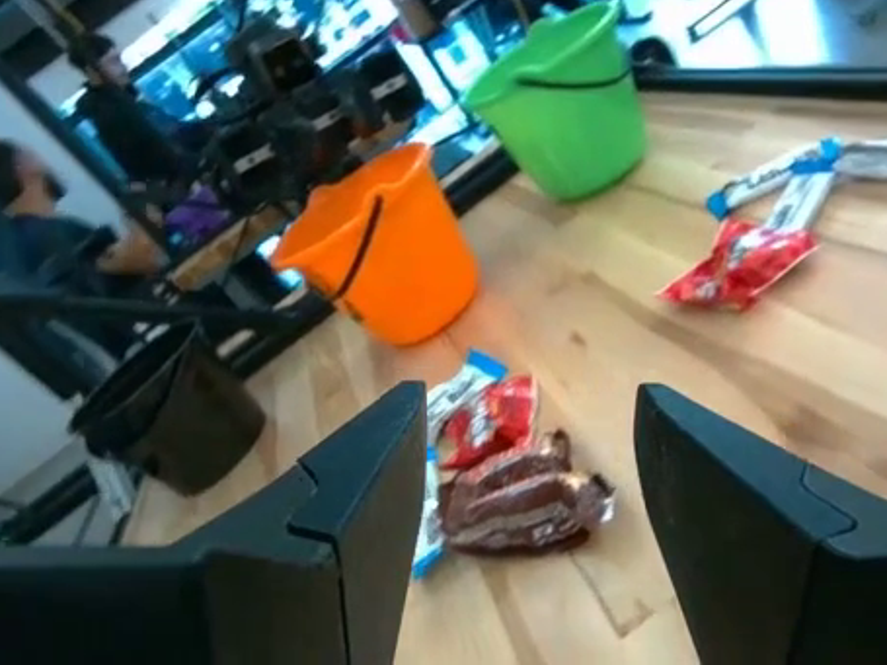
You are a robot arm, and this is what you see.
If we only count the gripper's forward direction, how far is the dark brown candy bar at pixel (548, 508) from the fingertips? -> Around 0.162 m to go.
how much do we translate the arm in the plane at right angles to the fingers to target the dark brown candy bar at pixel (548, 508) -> About 0.019 m right and 0.144 m down.
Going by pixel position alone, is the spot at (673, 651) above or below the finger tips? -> In the picture, the spot at (673, 651) is below the finger tips.
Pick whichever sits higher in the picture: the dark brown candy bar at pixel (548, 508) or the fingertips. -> In the picture, the fingertips appear higher than the dark brown candy bar at pixel (548, 508).
